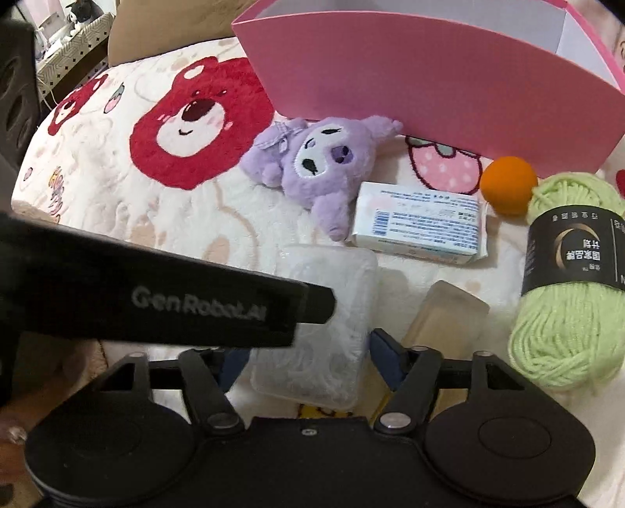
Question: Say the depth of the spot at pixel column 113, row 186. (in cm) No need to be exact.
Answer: About 28cm.

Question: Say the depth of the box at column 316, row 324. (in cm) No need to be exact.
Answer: About 13cm.

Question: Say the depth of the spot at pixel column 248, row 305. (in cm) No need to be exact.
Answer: About 7cm.

